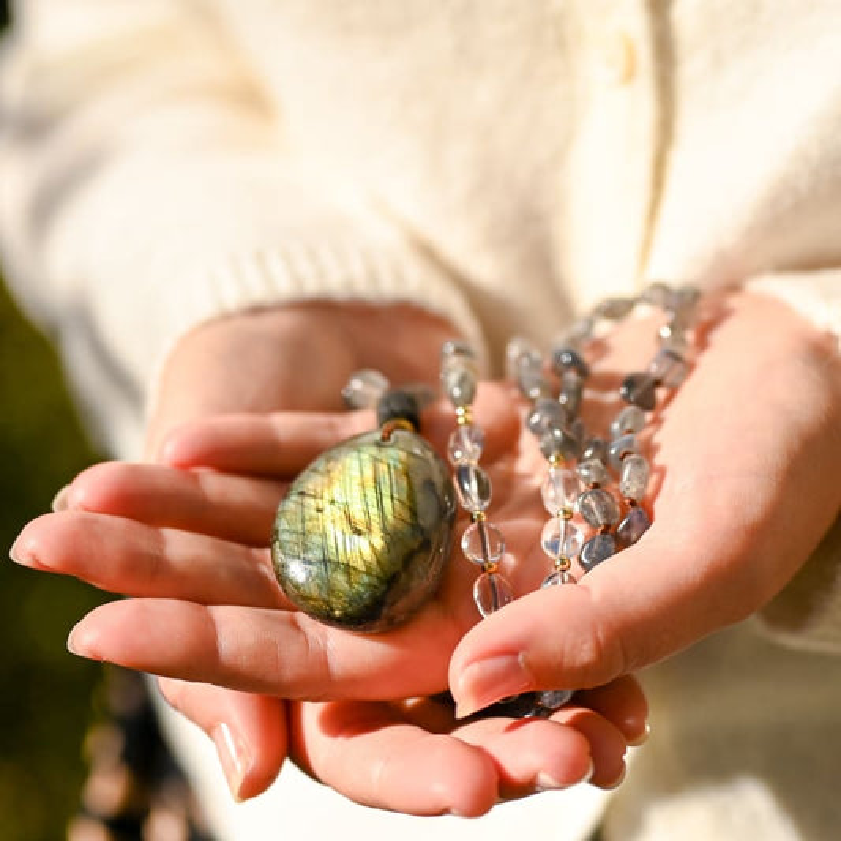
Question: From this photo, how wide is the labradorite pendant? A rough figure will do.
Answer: 4cm

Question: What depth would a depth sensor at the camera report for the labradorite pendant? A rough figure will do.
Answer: 31cm

